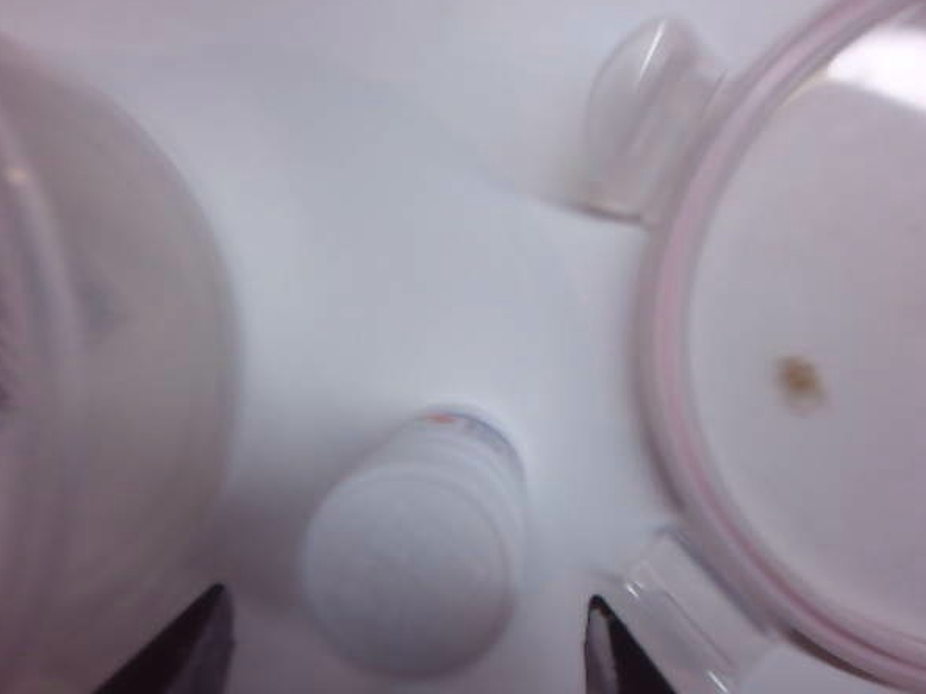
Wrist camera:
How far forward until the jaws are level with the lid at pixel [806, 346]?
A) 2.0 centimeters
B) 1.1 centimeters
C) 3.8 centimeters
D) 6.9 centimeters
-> D) 6.9 centimeters
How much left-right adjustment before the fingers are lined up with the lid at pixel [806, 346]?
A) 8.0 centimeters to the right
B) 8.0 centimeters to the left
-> A) 8.0 centimeters to the right
